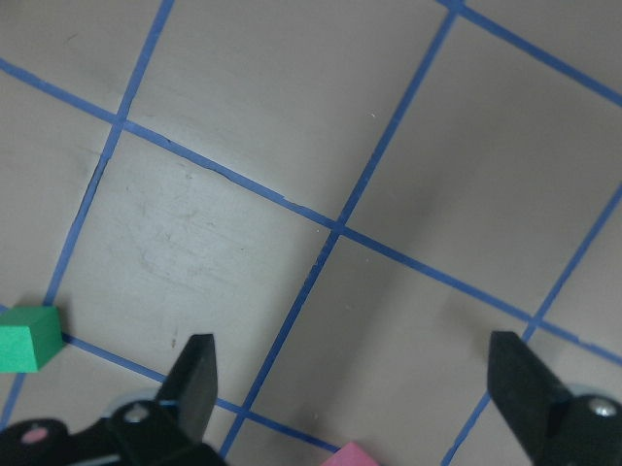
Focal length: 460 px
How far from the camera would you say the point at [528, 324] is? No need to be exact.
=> 0.49 m
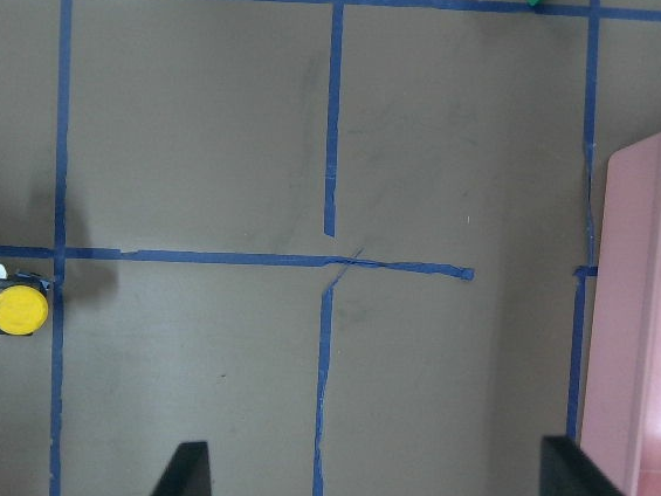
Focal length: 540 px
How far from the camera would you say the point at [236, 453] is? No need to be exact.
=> 0.50 m
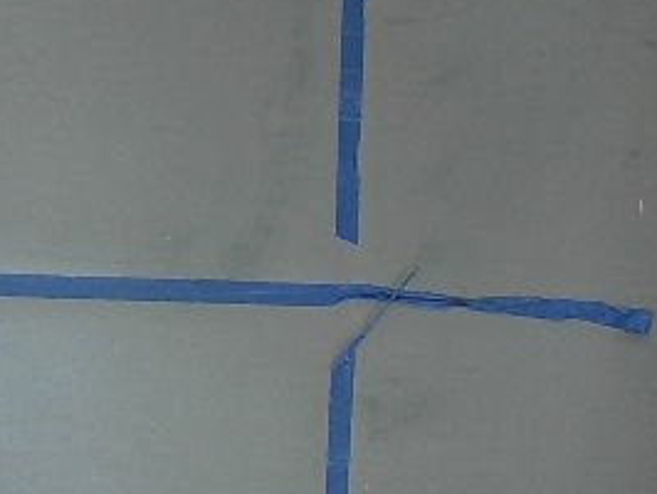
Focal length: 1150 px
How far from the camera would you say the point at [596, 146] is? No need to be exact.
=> 0.50 m
